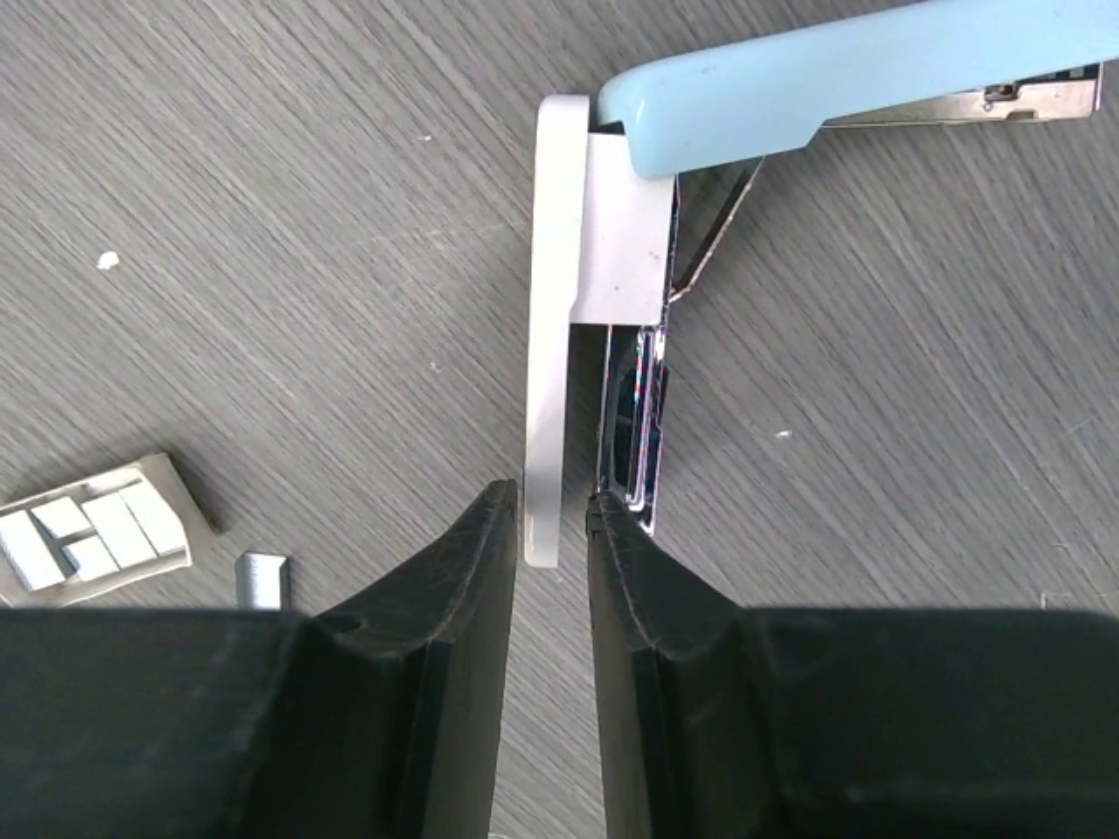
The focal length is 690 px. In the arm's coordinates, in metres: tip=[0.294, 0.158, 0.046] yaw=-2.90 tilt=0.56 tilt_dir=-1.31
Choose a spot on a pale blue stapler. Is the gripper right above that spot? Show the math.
Pale blue stapler: pixel (938, 62)
Where the gripper would land: (549, 499)
Gap right in the picture ≈ 0.070 m
Gap up in the picture ≈ 0.088 m
Picture right, in the arm's axes = (cos(yaw), sin(yaw)) = (cos(-2.90), sin(-2.90)) = (-0.971, -0.239)
Picture up, in the arm's axes = (-sin(yaw), cos(yaw)) = (0.239, -0.971)
Move = gap right · picture right + gap up · picture up = 0.070 · (-0.971, -0.239) + 0.088 · (0.239, -0.971) = (-0.047, -0.102) m
Target = tip + move = (0.294, 0.158) + (-0.047, -0.102) = (0.247, 0.056) m
Length of the move = √((-0.047)² + (-0.102)²) = 0.112 m
Lined up (within 0.02 m)? 0.112 ≥ 0.02, so no
